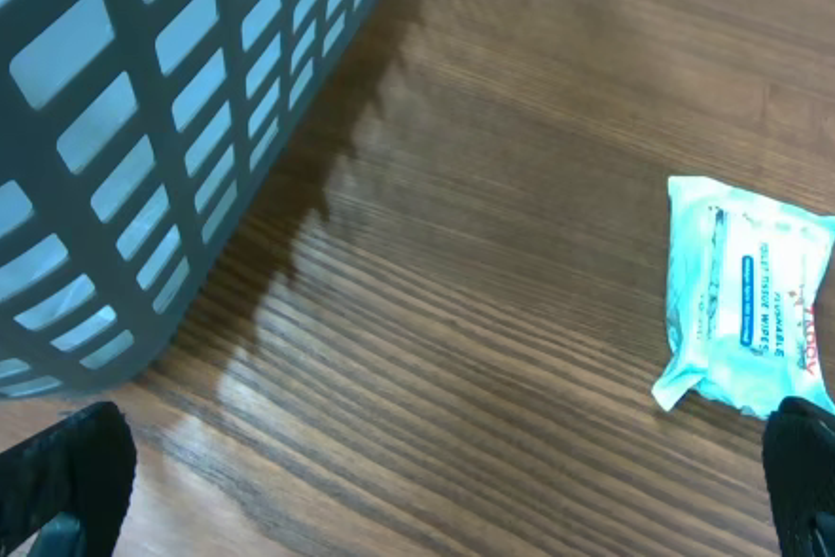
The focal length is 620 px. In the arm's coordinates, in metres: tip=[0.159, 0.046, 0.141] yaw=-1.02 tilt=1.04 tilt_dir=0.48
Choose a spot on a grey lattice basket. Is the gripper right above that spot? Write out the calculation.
Grey lattice basket: pixel (103, 19)
Going straight down, the gripper lands at: (395, 539)
Gap right in the picture ≈ -0.074 m
Gap up in the picture ≈ 0.078 m
Picture right, in the arm's axes = (cos(yaw), sin(yaw)) = (cos(-1.02), sin(-1.02)) = (0.523, -0.852)
Picture up, in the arm's axes = (-sin(yaw), cos(yaw)) = (0.852, 0.523)
Move = gap right × picture right + gap up × picture up = -0.074 × (0.523, -0.852) + 0.078 × (0.852, 0.523) = (0.028, 0.104) m
Goal = tip + move = (0.159, 0.046) + (0.028, 0.104) = (0.187, 0.150) m
Length of the move = √(0.028² + 0.104²) = 0.108 m
Lined up (within 0.02 m)? 0.108 ≥ 0.02, so no
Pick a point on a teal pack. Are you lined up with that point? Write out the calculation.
Teal pack: pixel (750, 245)
Going straight down, the gripper lands at: (395, 539)
Gap right in the picture ≈ 0.151 m
Gap up in the picture ≈ 0.118 m
Picture right, in the arm's axes = (cos(yaw), sin(yaw)) = (cos(-1.02), sin(-1.02)) = (0.523, -0.852)
Picture up, in the arm's axes = (-sin(yaw), cos(yaw)) = (0.852, 0.523)
Move = gap right × picture right + gap up × picture up = 0.151 × (0.523, -0.852) + 0.118 × (0.852, 0.523) = (0.180, -0.067) m
Goal = tip + move = (0.159, 0.046) + (0.180, -0.067) = (0.339, -0.021) m
Length of the move = √(0.180² + (-0.067)²) = 0.192 m
Lined up (within 0.02 m)? 0.192 ≥ 0.02, so no
